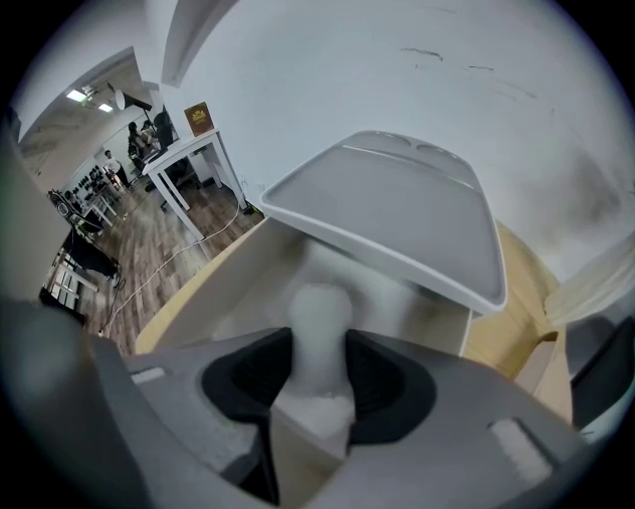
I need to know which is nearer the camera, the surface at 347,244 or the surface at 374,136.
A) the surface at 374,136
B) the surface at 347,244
B
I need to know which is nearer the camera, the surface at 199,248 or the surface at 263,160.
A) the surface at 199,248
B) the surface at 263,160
B
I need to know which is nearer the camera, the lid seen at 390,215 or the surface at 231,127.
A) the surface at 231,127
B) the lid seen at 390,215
B
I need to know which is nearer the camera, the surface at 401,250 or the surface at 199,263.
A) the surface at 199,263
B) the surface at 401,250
B
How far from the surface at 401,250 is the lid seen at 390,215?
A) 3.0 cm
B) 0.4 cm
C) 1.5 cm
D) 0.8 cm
A
